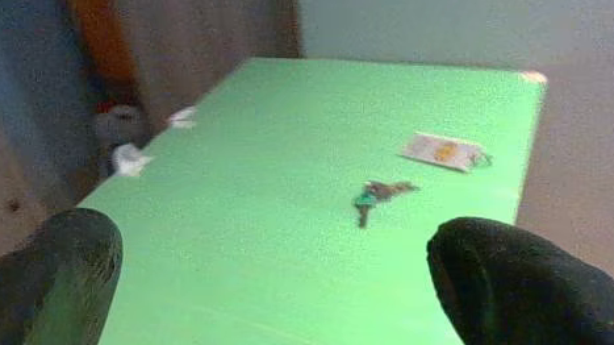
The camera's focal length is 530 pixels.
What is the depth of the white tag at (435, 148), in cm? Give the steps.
Physical size ≈ 7.3 cm
Opposite edges: (409, 143), (480, 159)
Apparent size = √((480 − 409)² + (159 − 143)²) = 73 px
Depth = focal length × physical size / apparent size = 530 × 7.3 / 73 = 53.0 cm
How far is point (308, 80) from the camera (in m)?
0.765
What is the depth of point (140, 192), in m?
0.625
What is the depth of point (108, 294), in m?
0.095
